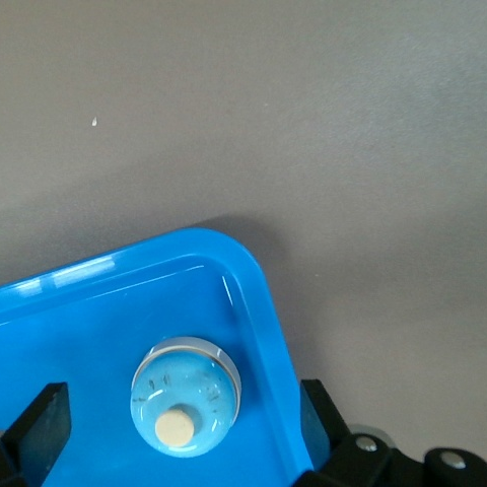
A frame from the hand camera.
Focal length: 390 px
(1) Judging by the image, how wide do you think the tan button is, in mm? A rough figure will do. Tell me briefly.
Solution: Probably around 20 mm.
(2) Where along the depth axis is the tan button, counting from the camera, in mm? A rough figure will do. Tell me briefly.
Solution: It's roughly 198 mm from the lens.
